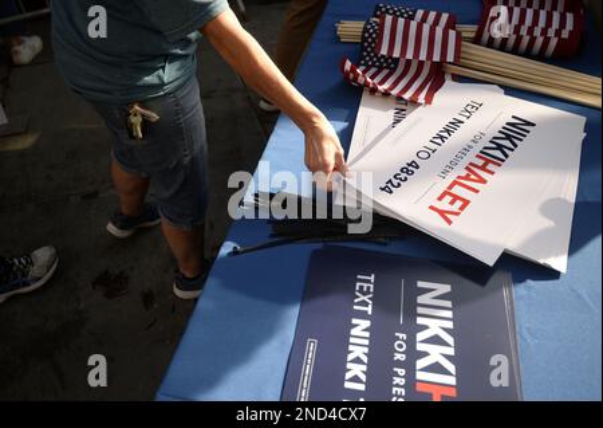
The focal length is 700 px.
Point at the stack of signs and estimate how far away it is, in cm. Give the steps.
Location: (472, 169)
Opposite edges: (354, 137), (574, 199)
Size in the image = √((574 - 354)² + (199 - 137)²) = 229 px
Real size ≈ 50.0 cm
Depth = focal length × real size / size in the image = 700 × 50.0 / 229 = 152.8 cm
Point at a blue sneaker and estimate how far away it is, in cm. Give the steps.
Location: (133, 223)
Opposite edges: (107, 230), (158, 214)
Size in the image = √((158 - 107)² + (230 - 214)²) = 53 px
Real size ≈ 19.7 cm
Depth = focal length × real size / size in the image = 700 × 19.7 / 53 = 260.2 cm
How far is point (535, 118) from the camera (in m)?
1.650
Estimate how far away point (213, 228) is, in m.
2.650
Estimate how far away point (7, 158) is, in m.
3.010
